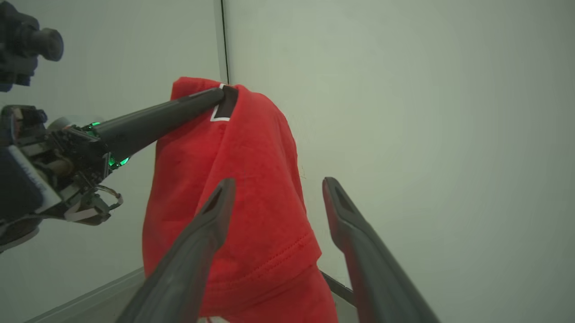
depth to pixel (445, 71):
376 mm
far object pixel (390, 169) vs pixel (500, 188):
pixel (390, 169)
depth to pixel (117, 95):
540 mm
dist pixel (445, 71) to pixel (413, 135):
124 mm
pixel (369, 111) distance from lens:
490 mm
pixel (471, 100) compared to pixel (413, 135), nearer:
pixel (471, 100)
